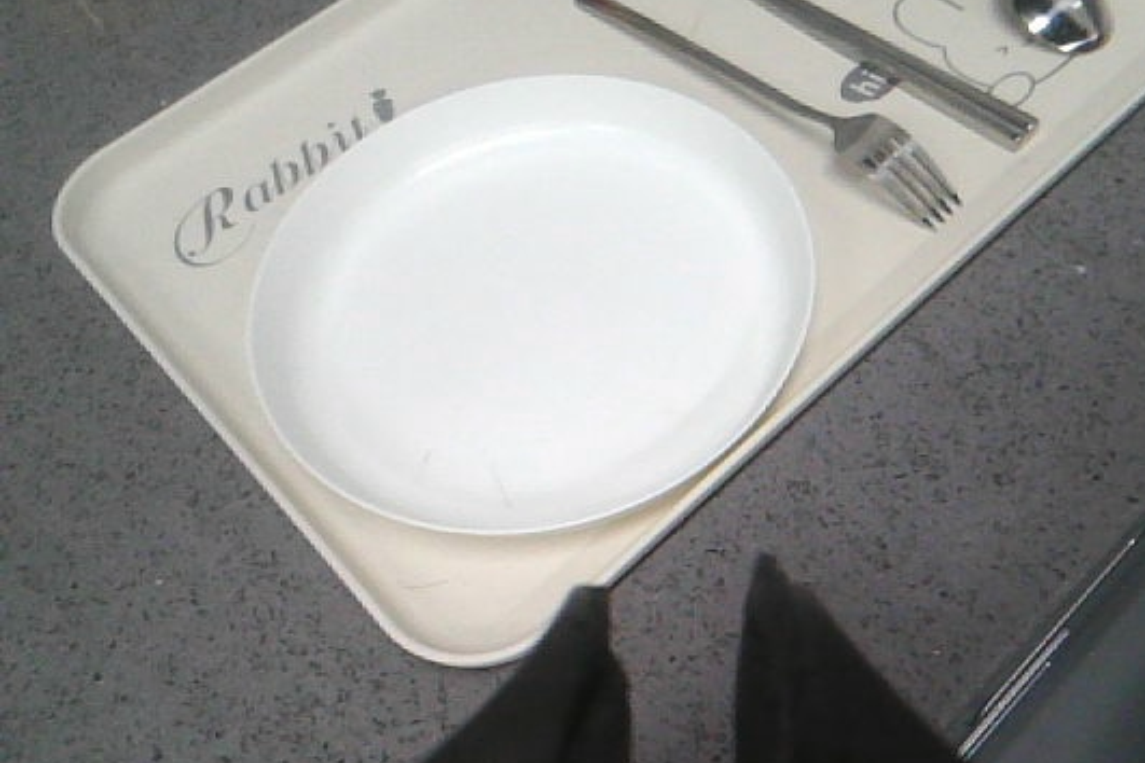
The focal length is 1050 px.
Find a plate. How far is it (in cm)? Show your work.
Position in the image: (529, 304)
Endpoints: (249, 340), (814, 269)
Size in the image = √((814 − 249)² + (340 − 269)²) = 569 px
Real size ≈ 18.3 cm
Distance = focal length × real size / size in the image = 1050 × 18.3 / 569 = 33.8 cm
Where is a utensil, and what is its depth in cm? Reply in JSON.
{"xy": [874, 147], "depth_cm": 36.3}
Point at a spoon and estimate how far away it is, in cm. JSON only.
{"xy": [1061, 11], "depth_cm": 40.2}
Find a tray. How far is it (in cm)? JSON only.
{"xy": [164, 218], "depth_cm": 39.4}
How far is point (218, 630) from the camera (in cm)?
31.2
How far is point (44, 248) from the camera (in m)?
0.40
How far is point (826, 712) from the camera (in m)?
0.09
